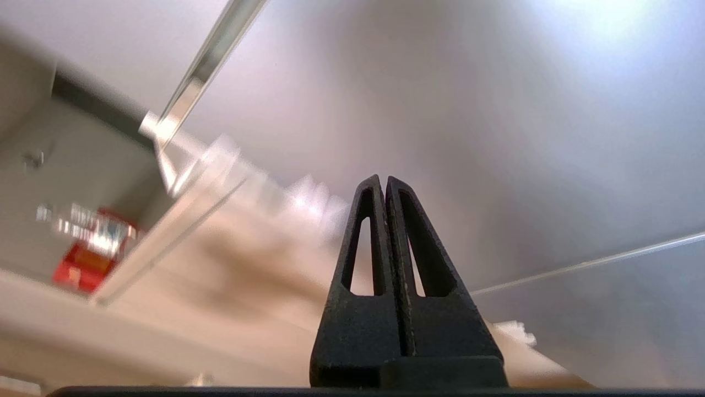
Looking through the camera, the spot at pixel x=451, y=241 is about 0.378 m away.
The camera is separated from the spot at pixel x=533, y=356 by 0.584 m.
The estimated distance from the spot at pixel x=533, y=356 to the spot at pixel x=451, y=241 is 0.355 m.
